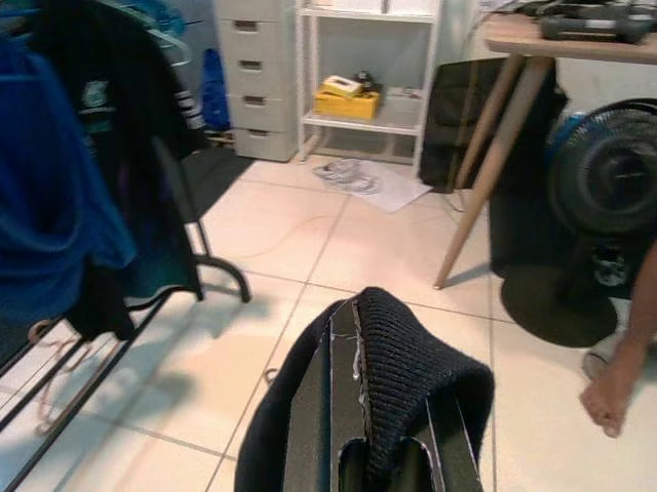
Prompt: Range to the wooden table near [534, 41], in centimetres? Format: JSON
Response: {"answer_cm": 88.9}

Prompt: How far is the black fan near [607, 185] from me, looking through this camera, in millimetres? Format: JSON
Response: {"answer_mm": 928}

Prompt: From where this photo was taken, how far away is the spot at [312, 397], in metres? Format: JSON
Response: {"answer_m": 0.068}

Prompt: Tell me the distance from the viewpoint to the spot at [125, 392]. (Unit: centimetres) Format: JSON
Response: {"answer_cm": 97.2}

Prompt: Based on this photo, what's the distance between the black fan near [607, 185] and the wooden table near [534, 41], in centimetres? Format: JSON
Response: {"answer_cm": 35.5}

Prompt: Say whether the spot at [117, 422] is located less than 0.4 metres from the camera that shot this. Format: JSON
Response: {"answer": false}

